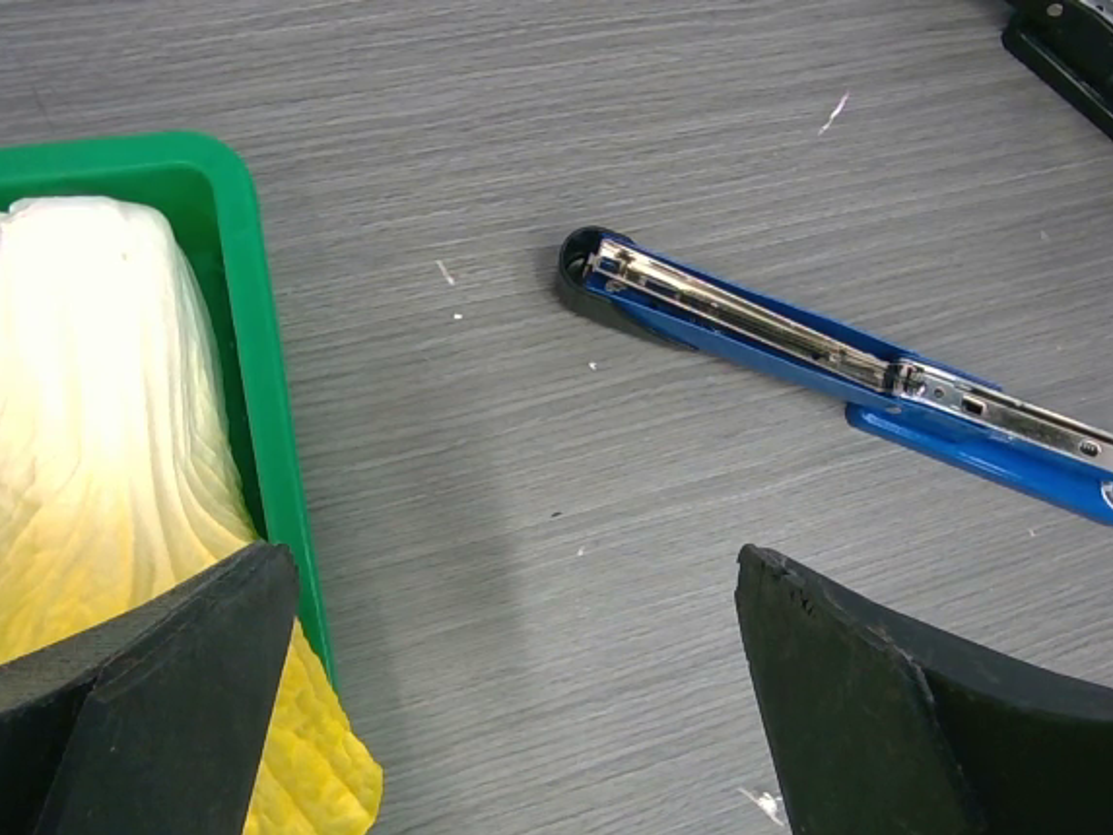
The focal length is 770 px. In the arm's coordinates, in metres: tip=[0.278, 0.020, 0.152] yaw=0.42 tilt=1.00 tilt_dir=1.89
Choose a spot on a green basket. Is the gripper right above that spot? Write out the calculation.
Green basket: at (175, 173)
Going straight down, the gripper lands at: (459, 560)
Gap right in the image ≈ -0.089 m
Gap up in the image ≈ 0.113 m
Image right, in the arm's axes = (cos(yaw), sin(yaw)) = (cos(0.42), sin(0.42)) = (0.913, 0.408)
Image up, in the arm's axes = (-sin(yaw), cos(yaw)) = (-0.408, 0.913)
Move = gap right · image right + gap up · image up = -0.089 · (0.913, 0.408) + 0.113 · (-0.408, 0.913) = (-0.127, 0.067) m
Goal = tip + move = (0.278, 0.020) + (-0.127, 0.067) = (0.151, 0.087) m
Distance to move = √((-0.127)² + 0.067²) = 0.144 m
Lined up (within 0.02 m)? 0.144 ≥ 0.02, so no
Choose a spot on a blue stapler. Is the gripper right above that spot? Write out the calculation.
Blue stapler: at (910, 399)
Going straight down, the gripper lands at: (459, 560)
Gap right in the image ≈ 0.173 m
Gap up in the image ≈ 0.062 m
Image right, in the arm's axes = (cos(yaw), sin(yaw)) = (cos(0.42), sin(0.42)) = (0.913, 0.408)
Image up, in the arm's axes = (-sin(yaw), cos(yaw)) = (-0.408, 0.913)
Move = gap right · image right + gap up · image up = 0.173 · (0.913, 0.408) + 0.062 · (-0.408, 0.913) = (0.133, 0.127) m
Goal = tip + move = (0.278, 0.020) + (0.133, 0.127) = (0.411, 0.147) m
Distance to move = √(0.133² + 0.127²) = 0.184 m
Lined up (within 0.02 m)? 0.184 ≥ 0.02, so no
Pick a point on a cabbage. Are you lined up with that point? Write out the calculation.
Cabbage: at (94, 476)
Going straight down, the gripper lands at: (459, 560)
Gap right in the image ≈ -0.099 m
Gap up in the image ≈ 0.021 m
Image right, in the arm's axes = (cos(yaw), sin(yaw)) = (cos(0.42), sin(0.42)) = (0.913, 0.408)
Image up, in the arm's axes = (-sin(yaw), cos(yaw)) = (-0.408, 0.913)
Move = gap right · image right + gap up · image up = -0.099 · (0.913, 0.408) + 0.021 · (-0.408, 0.913) = (-0.099, -0.021) m
Goal = tip + move = (0.278, 0.020) + (-0.099, -0.021) = (0.179, -0.001) m
Distance to move = √((-0.099)² + (-0.021)²) = 0.101 m
Lined up (within 0.02 m)? 0.101 ≥ 0.02, so no
